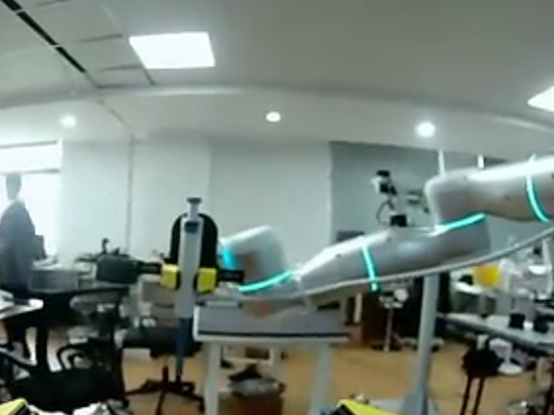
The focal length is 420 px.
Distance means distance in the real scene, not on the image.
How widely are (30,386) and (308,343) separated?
1.224m

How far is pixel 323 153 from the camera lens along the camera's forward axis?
5.584 metres

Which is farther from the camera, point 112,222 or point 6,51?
point 112,222

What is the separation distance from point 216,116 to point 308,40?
6.131ft

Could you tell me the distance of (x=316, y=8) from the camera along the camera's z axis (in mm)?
2550

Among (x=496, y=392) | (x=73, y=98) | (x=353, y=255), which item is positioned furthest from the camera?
(x=73, y=98)

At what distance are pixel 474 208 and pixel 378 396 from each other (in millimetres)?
2805

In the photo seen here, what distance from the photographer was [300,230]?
213.71 inches

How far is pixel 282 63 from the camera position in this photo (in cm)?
344.7

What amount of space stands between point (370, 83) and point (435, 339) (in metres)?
3.060

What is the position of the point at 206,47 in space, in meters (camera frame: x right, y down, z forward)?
(-0.489, -1.239, 3.018)

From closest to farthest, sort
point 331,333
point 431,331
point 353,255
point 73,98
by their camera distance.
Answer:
point 353,255 < point 331,333 < point 431,331 < point 73,98

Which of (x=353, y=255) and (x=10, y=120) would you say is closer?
(x=353, y=255)

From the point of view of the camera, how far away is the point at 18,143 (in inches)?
192.47

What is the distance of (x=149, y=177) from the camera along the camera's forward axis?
5174 millimetres

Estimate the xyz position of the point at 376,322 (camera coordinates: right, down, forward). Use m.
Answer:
(1.252, 1.338, 4.832)

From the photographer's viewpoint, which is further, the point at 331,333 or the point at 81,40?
the point at 81,40

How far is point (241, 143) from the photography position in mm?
5438

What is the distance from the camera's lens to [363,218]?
5.583 metres

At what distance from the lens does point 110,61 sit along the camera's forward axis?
3170mm

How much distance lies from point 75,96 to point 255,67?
1777 mm

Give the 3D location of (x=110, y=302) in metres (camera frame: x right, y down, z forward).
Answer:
(-0.928, 0.533, 2.163)

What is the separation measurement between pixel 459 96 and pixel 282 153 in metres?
2.472
